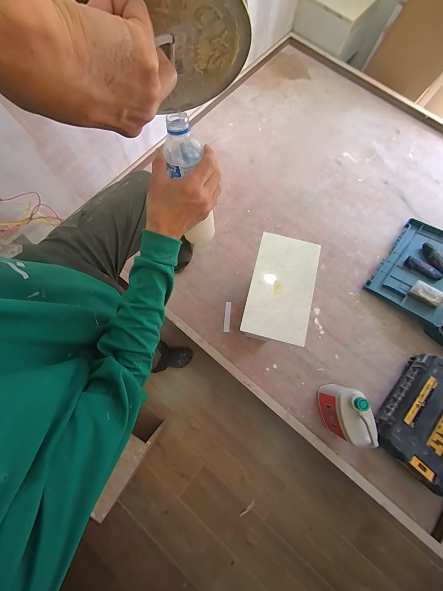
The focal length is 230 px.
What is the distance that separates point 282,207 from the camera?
45.23 inches

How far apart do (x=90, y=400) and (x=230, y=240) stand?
0.956 meters

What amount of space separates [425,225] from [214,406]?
4.670 ft

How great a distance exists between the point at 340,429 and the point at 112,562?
148.7cm

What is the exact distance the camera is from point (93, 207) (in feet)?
1.821

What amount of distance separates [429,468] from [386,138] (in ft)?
5.202

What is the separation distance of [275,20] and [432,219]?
1.387 meters

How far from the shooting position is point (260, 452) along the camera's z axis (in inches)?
45.95

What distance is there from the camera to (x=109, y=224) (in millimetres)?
549

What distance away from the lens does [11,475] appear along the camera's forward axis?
0.175m

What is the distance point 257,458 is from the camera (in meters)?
1.147

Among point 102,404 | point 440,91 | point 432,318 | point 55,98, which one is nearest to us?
point 55,98

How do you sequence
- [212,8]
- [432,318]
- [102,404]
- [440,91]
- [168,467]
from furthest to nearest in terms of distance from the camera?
[440,91] > [168,467] > [432,318] > [102,404] > [212,8]

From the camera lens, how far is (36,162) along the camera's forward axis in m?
0.805

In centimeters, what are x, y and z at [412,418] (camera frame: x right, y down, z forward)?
(68.4, 44.0, 80.5)

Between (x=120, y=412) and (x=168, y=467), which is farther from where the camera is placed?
(x=168, y=467)

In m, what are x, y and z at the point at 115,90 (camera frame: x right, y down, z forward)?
(-0.072, -0.139, 0.153)

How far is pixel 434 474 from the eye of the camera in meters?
0.747

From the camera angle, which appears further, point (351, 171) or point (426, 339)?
point (351, 171)

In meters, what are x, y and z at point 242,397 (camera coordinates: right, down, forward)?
(0.117, 0.555, 1.227)

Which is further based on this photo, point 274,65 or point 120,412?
point 274,65

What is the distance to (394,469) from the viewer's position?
2.853ft

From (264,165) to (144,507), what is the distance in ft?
6.171
